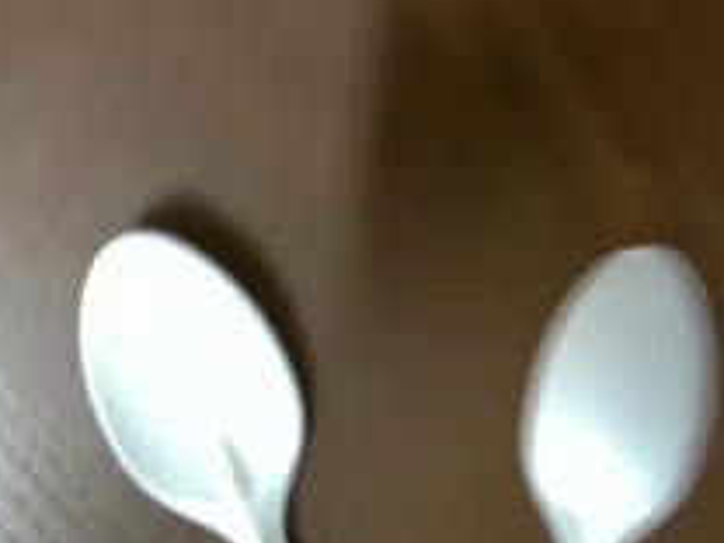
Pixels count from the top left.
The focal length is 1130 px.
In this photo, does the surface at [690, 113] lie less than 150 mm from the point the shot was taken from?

No

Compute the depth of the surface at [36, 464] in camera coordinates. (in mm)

In this image, the depth of the surface at [36, 464] is roughly 229 mm.

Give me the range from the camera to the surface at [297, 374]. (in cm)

From where the picture was taken, the surface at [297, 374] is about 23.2 cm away.

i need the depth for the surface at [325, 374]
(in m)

The surface at [325, 374] is at a depth of 0.233 m.

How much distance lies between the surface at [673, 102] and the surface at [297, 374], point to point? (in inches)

The distance separating the surface at [673, 102] and the surface at [297, 374] is roughly 3.7 in.

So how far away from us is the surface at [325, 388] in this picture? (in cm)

The range from the camera to the surface at [325, 388] is 23.3 cm.

